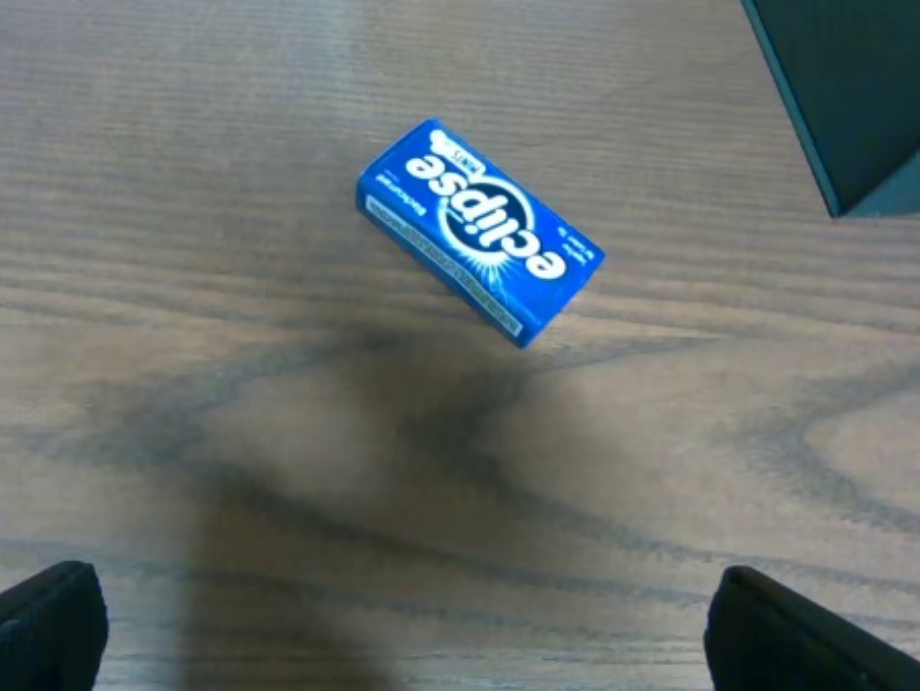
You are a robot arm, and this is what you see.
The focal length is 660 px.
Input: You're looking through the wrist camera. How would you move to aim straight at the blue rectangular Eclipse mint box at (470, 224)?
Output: Right: 0.9 inches / up: 0.8 inches.
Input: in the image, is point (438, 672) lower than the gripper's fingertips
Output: Yes.
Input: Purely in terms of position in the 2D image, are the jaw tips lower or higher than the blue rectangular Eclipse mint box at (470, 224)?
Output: Lower.
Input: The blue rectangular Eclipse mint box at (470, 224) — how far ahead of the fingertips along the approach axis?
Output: 5.4 inches.
